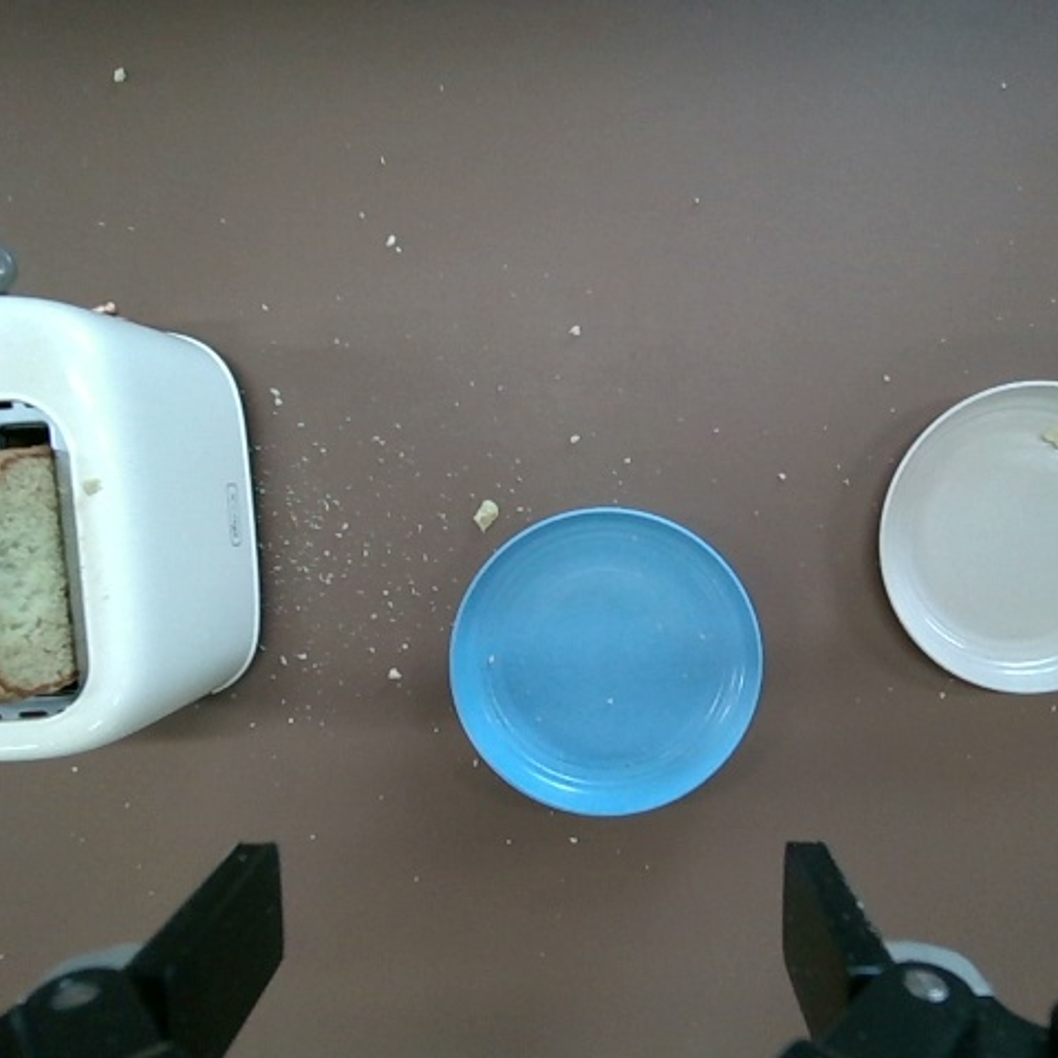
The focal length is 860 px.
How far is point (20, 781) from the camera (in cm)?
57.0
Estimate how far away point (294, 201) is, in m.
0.54
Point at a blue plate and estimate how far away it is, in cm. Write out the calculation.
Position in the image: (605, 649)
Opposite edges: (450, 662), (761, 662)
Apparent size = 761 − 450 = 311 px
True size ≈ 19.7 cm
Depth = focal length × true size ÷ apparent size = 860 × 19.7 ÷ 311 = 54.5 cm
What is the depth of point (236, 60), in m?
0.54
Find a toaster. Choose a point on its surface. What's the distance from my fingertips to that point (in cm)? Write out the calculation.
Where the fingertips would meet: pixel (535, 861), depth ≈ 16.4 cm
Toaster: pixel (137, 408), depth ≈ 41.7 cm
Forward = object depth − fingertip depth = 41.7 − 16.4 = 25.3 cm
Right of the fingertips ≈ -21.1 cm
Down from the fingertips ≈ -12.6 cm
Straight-line distance = √(forward² + right² + down²) = √(25.3² + (-21.1)² + (-12.6)²) = 35.3 cm
